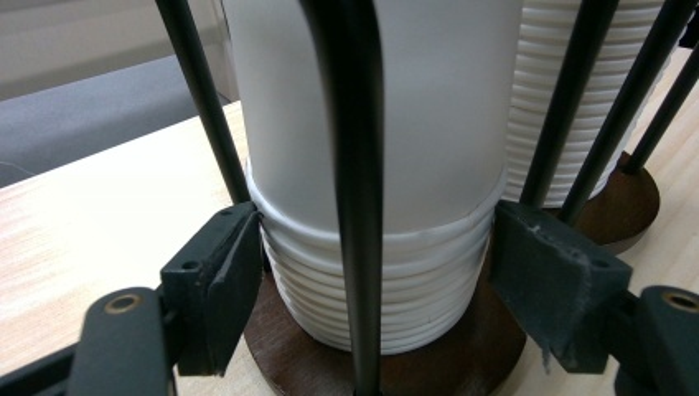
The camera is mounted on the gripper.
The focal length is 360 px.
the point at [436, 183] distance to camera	3 in
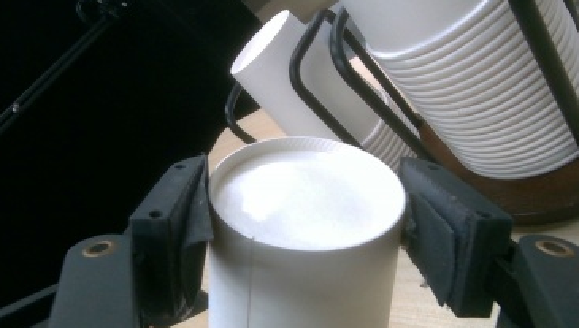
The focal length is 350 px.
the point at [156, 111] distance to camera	54 in
